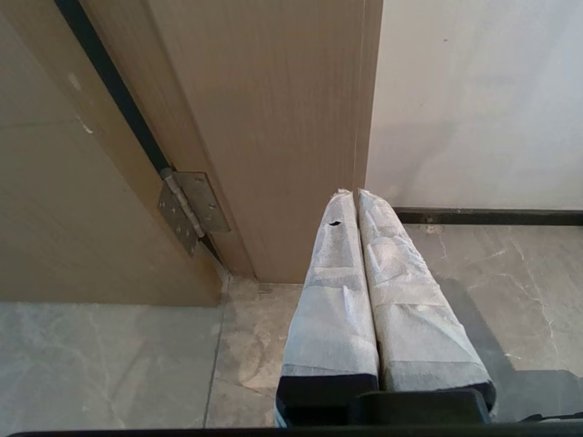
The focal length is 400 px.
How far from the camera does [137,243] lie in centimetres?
56.0

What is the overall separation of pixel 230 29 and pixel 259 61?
0.038 metres

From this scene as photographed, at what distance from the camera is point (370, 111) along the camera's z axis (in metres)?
0.418

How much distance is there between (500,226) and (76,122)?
80.4 cm

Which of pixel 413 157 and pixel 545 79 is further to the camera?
pixel 413 157

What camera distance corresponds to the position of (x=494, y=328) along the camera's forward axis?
71.8cm

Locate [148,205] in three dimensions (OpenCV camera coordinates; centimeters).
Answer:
(-17.1, -1.5, 49.0)

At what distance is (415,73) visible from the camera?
1.778ft

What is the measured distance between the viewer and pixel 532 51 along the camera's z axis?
497mm

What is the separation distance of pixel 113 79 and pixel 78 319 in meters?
0.540

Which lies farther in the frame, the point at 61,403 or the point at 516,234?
the point at 516,234

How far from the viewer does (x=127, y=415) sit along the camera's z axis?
67.7 centimetres

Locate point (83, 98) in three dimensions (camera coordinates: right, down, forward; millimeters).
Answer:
(-187, -108, 372)

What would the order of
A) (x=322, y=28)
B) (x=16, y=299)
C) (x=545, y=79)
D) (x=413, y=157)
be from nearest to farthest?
(x=322, y=28)
(x=545, y=79)
(x=413, y=157)
(x=16, y=299)

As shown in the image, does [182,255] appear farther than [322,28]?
Yes

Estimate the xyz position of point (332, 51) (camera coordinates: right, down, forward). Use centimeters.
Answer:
(3.7, -14.7, 35.1)

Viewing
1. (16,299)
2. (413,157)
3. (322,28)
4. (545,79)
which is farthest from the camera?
(16,299)

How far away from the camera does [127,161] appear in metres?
0.444

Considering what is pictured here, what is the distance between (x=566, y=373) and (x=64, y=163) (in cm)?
82.9

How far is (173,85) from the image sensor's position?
0.409m

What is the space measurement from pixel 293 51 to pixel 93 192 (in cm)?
27.7

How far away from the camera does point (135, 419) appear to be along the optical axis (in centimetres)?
67.3

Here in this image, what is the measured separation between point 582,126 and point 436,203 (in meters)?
0.289
